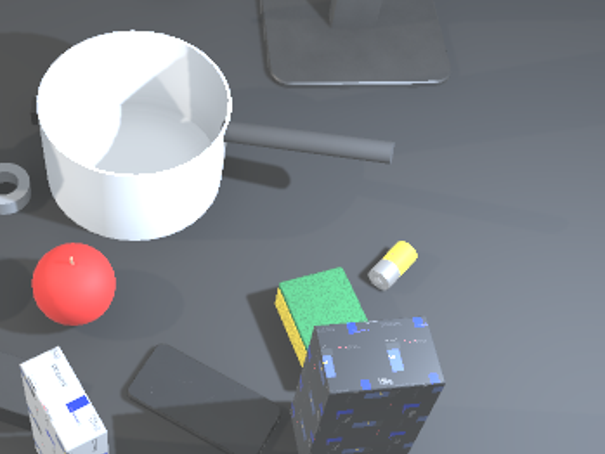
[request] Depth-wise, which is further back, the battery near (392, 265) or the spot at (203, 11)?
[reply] The spot at (203, 11)
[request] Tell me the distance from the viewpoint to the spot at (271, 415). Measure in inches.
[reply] Approx. 39.6 in
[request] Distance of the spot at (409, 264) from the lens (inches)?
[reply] Approx. 44.1 in
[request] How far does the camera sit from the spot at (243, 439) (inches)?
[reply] Approx. 38.9 in
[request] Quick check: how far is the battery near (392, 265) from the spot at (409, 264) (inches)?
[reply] Approx. 1.0 in
